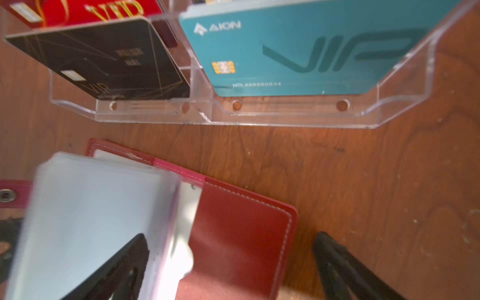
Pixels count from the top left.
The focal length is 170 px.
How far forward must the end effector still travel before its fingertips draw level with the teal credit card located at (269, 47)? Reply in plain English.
Looks like 0.6 in.
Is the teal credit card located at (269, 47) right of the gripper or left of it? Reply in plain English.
Right, as far as I can tell.
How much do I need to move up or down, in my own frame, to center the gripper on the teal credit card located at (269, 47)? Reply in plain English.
Estimate: 3.6 in up.
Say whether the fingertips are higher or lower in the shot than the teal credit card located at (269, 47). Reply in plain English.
In the shot, the fingertips appear lower than the teal credit card located at (269, 47).
